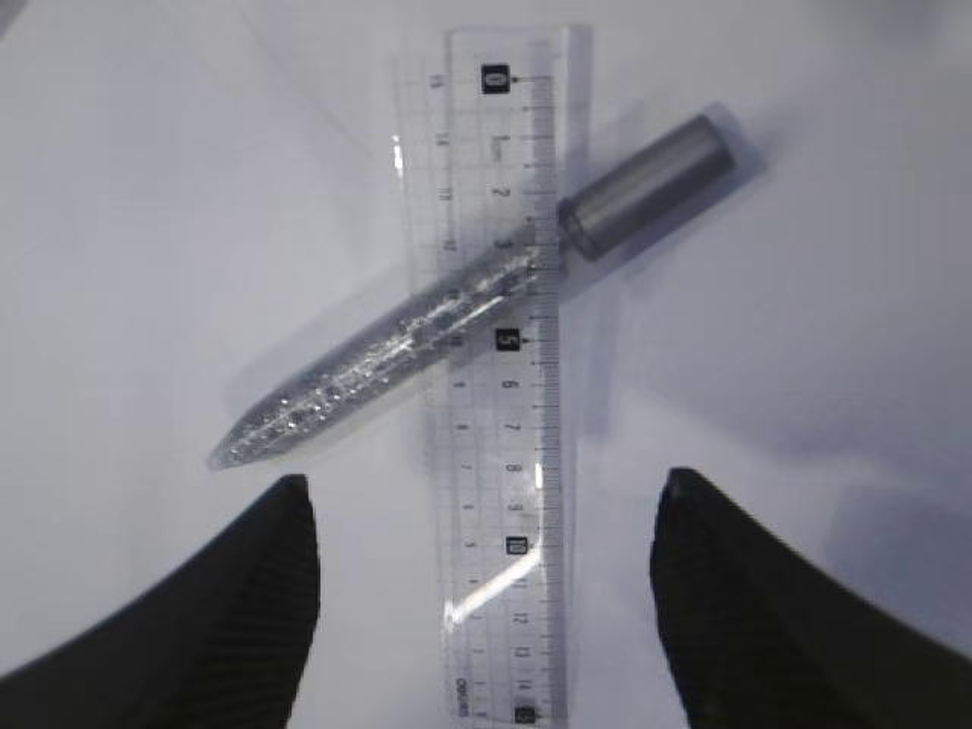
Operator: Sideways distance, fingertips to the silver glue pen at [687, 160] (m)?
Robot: Close to 0.039 m right.
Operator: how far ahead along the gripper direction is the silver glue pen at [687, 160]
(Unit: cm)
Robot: Close to 3.9 cm.
